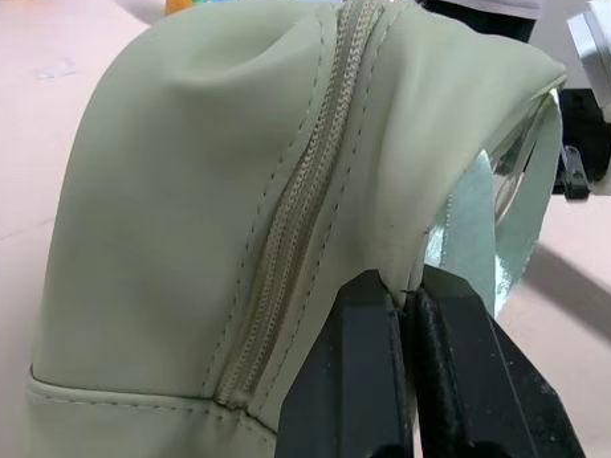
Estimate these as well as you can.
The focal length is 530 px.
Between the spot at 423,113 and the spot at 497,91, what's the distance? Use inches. Approximately 0.6 inches.
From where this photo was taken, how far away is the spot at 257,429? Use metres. Approximately 0.117 metres.
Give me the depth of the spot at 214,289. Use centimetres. Approximately 11.7 centimetres.
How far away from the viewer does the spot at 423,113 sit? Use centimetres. Approximately 9.3 centimetres.
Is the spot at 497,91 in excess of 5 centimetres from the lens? Yep.
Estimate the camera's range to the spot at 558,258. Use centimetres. Approximately 39.9 centimetres.
